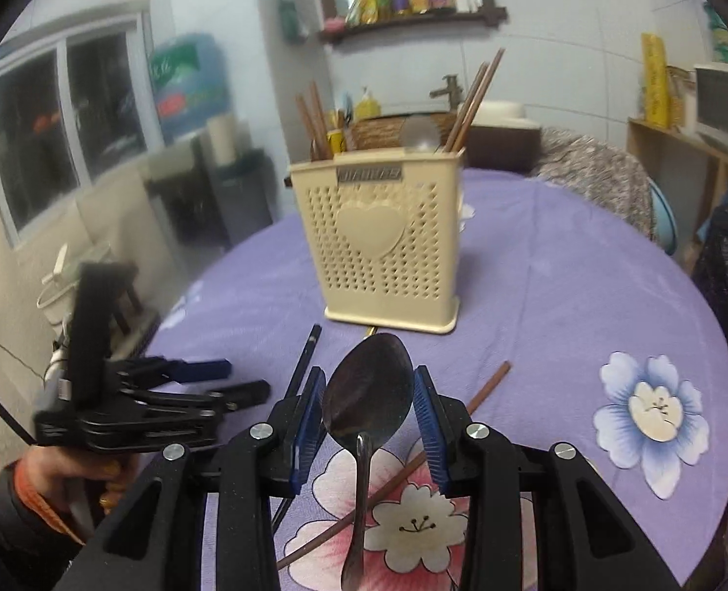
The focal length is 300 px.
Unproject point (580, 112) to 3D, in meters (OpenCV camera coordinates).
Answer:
(0.837, -0.716, 0.773)

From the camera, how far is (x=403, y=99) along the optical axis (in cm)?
104.7

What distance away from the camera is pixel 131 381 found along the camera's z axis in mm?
164

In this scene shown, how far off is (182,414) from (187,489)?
97 mm

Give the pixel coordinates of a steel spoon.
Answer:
(368,399)

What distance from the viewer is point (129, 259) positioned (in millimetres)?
892

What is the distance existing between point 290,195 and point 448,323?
3.207ft

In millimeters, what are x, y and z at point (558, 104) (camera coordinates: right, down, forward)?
(748, -744, 797)

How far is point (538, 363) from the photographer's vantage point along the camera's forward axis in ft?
0.725

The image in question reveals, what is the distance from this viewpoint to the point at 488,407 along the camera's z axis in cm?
20.3

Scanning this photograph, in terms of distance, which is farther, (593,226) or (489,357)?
(593,226)

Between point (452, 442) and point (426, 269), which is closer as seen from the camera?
point (452, 442)

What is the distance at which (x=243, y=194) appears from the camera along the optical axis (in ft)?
3.289

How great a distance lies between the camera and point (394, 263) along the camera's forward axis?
0.249 metres

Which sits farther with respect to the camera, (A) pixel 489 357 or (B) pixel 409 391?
(A) pixel 489 357

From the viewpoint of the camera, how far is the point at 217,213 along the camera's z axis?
92.0 centimetres

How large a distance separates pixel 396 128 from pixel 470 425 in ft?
2.802

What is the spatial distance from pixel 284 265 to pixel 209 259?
0.784 metres
